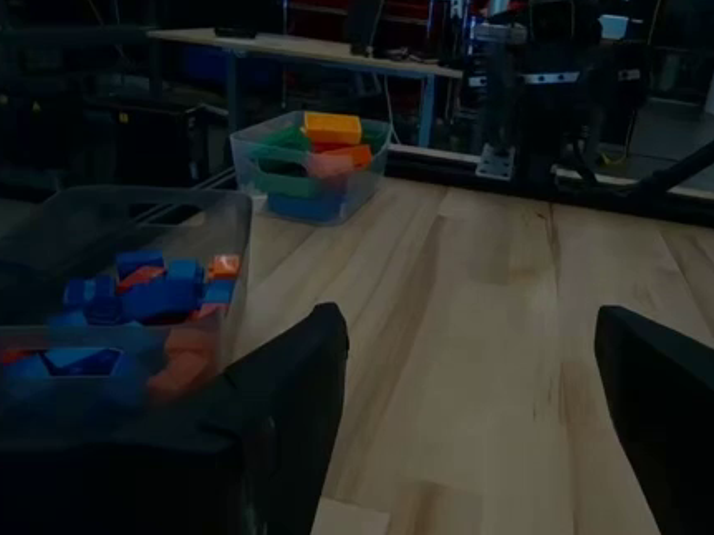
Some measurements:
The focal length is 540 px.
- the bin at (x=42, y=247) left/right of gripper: left
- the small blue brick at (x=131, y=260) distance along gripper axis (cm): 27
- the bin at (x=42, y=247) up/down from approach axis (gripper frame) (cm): down: 8
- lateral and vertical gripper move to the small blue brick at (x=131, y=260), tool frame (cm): left: 23, then down: 9
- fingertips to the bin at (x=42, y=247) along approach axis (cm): 26
